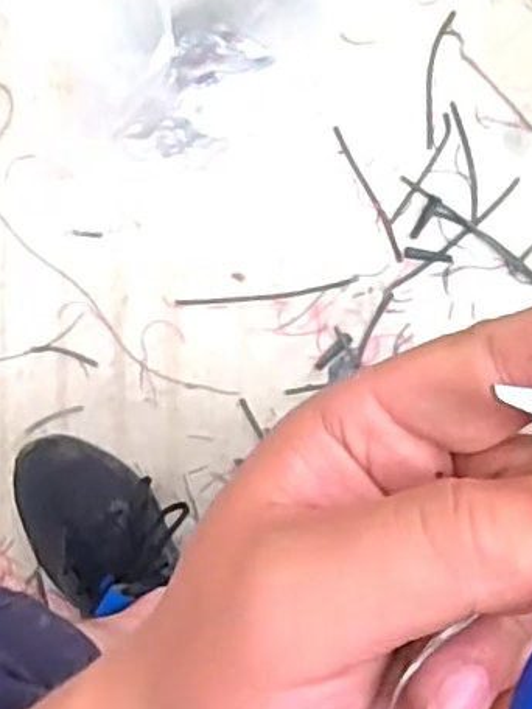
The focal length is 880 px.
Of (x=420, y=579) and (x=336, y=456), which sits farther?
(x=336, y=456)

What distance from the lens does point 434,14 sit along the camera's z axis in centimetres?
73.5

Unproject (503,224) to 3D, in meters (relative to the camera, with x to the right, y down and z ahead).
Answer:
(0.191, -0.104, 0.715)

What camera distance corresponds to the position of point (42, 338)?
2.459 ft

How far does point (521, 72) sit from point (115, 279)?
14.59 inches

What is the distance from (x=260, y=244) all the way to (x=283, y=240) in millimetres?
20

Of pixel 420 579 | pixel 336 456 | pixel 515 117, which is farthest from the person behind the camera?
pixel 515 117

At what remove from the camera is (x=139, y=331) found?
0.743 m

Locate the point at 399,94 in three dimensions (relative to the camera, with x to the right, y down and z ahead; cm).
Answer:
(10.9, -21.2, 73.2)

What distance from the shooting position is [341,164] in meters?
0.735

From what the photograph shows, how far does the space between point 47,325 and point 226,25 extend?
0.926 feet

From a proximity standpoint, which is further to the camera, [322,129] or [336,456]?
[322,129]

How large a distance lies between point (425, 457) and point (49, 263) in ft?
2.066

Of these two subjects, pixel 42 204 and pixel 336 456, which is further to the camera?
pixel 42 204

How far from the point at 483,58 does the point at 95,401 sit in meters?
0.424

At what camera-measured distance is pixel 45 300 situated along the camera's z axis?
0.750 m

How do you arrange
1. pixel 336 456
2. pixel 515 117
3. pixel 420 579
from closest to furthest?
1. pixel 420 579
2. pixel 336 456
3. pixel 515 117

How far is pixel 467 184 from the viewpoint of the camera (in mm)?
722

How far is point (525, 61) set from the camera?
0.724 metres

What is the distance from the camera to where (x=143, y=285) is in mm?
742

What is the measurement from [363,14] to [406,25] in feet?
0.120

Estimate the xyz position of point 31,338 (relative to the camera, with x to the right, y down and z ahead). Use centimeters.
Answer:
(-19.7, -1.3, 75.0)

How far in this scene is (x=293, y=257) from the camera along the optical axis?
2.412ft
